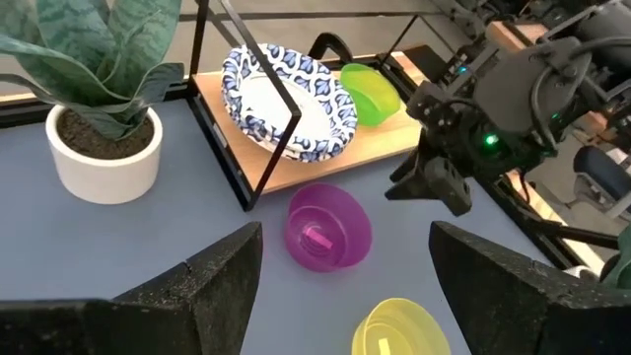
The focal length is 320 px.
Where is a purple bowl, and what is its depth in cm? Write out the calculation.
Pixel: (327, 228)
Edges: (328, 184), (328, 271)
Size in the image = 271 - 184 = 87 px
True size ≈ 11.6 cm
Depth = focal length × true size / size in the image = 320 × 11.6 / 87 = 42.7 cm
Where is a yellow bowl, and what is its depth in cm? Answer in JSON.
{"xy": [399, 330], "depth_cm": 38.2}
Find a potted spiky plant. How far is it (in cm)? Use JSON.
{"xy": [89, 48], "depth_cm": 24.5}
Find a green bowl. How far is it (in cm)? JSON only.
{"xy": [373, 93], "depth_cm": 57.6}
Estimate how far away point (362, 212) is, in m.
0.436
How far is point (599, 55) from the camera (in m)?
0.273
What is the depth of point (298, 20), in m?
2.652
